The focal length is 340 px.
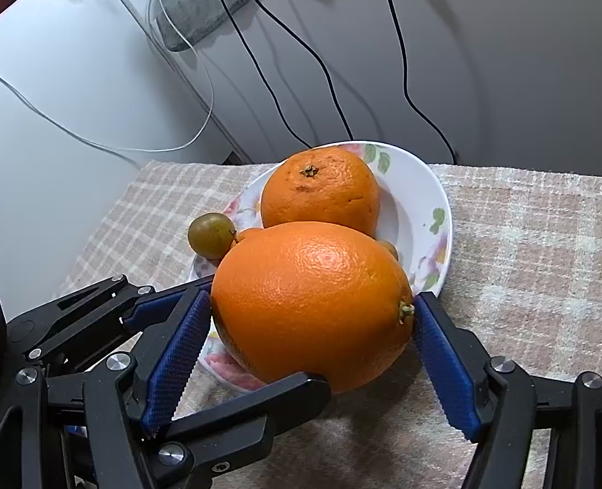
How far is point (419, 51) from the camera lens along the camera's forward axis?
31.5 cm

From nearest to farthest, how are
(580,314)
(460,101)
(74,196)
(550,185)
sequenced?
(580,314) < (550,185) < (460,101) < (74,196)

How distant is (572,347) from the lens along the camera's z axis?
0.117 metres

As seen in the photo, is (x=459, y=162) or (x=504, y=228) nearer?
(x=504, y=228)

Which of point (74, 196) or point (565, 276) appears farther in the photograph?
point (74, 196)

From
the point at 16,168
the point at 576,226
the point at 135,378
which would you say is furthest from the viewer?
the point at 16,168

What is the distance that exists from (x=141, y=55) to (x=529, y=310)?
64.5 cm

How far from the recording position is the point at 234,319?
0.103 m

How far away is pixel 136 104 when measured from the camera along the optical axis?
50.9 centimetres

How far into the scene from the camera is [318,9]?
32.5 cm

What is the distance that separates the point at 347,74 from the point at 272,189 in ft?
0.928

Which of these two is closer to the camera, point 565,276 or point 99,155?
point 565,276

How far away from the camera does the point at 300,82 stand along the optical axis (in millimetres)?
448

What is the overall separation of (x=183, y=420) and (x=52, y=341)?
0.079 m

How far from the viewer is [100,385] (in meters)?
0.065

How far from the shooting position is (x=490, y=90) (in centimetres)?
30.7

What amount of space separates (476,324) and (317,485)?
115 mm

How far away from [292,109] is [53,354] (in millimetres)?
487

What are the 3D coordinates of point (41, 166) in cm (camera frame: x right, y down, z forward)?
(-40.5, -10.8, 40.6)

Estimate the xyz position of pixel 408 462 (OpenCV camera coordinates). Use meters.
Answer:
(0.049, 0.103, 0.129)

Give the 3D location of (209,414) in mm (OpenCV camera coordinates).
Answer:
(-24, 45, 80)

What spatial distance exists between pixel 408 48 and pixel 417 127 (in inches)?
4.68

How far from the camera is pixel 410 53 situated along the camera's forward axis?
32.3 centimetres
